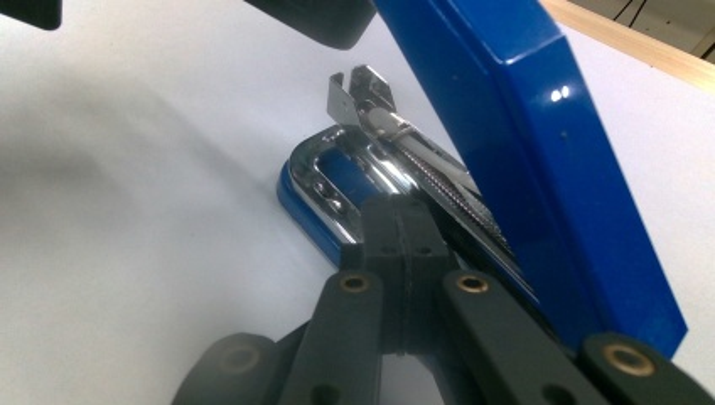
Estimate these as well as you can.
The direct distance between pixel (112, 289) and the shiny base plate at pixel (324, 181) works out to 7.1 cm.
The distance from the camera to the chromed staple channel at pixel (397, 139) is 10.6 cm.
The distance of the chromed staple channel at pixel (397, 139) from pixel (365, 41) is about 12.2 cm.
The distance from the camera to the shiny base plate at pixel (324, 181) comes out to 11.9 cm.
Taking pixel (162, 216) as the reference, pixel (365, 41) is farther away by 7.9 cm.
